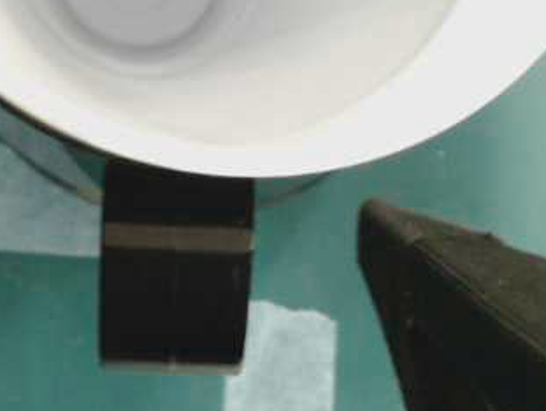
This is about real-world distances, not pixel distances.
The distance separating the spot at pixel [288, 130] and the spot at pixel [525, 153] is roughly 0.08 m.
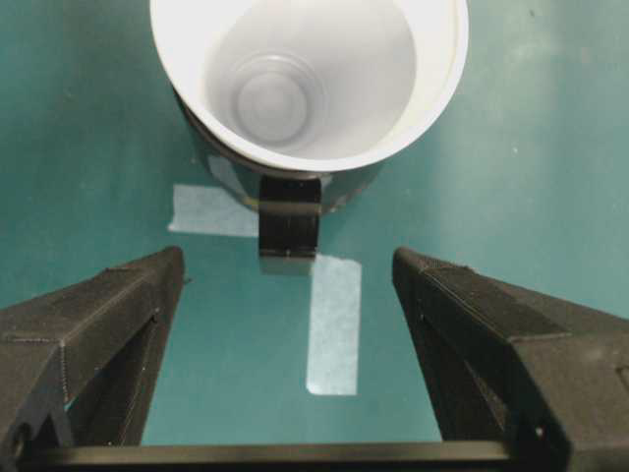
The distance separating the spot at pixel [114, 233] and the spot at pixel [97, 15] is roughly 0.09 m.
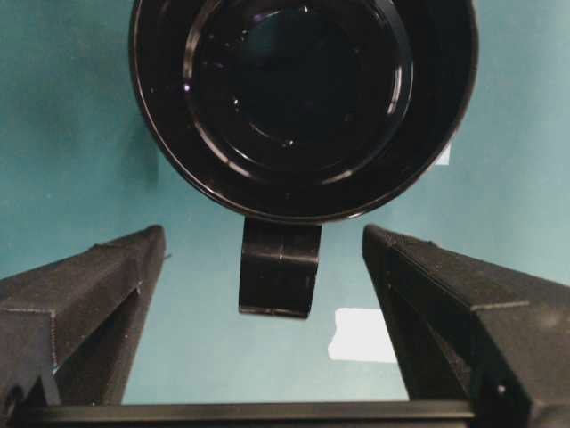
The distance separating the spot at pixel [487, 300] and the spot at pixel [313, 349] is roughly 0.11 m.
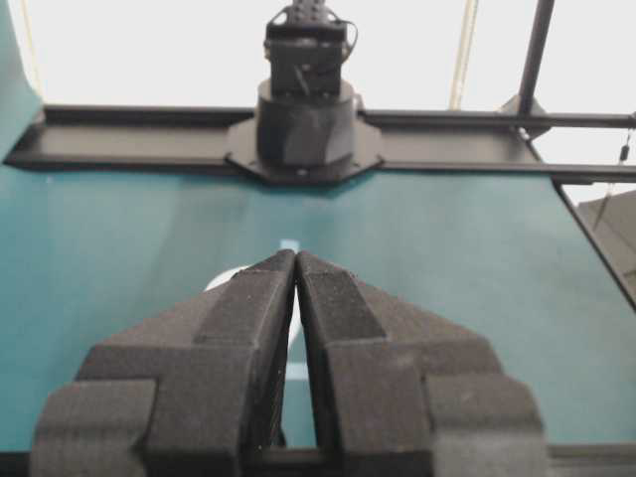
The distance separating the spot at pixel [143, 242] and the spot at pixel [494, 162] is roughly 0.44 m.
